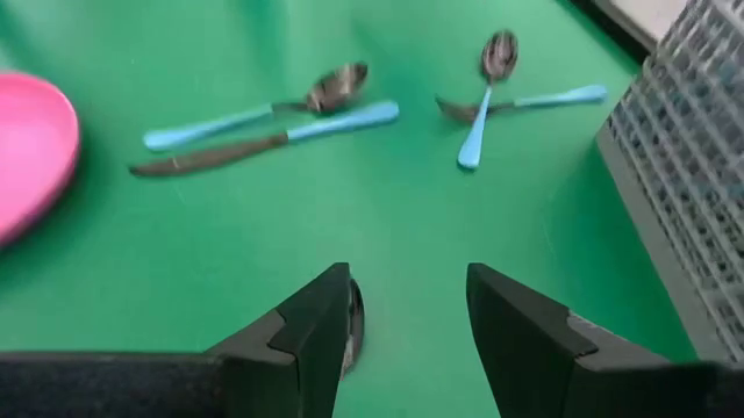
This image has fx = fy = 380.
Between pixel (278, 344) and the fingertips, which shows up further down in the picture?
Pixel (278, 344) is further down in the picture.
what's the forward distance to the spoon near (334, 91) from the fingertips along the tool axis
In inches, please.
About 9.9 inches.
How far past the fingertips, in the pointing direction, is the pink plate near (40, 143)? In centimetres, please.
21.2 centimetres ahead.
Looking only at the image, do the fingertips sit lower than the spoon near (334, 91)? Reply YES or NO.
YES.
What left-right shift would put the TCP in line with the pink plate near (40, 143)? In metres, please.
Just about 0.287 metres left.
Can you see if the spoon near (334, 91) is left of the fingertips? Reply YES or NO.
YES
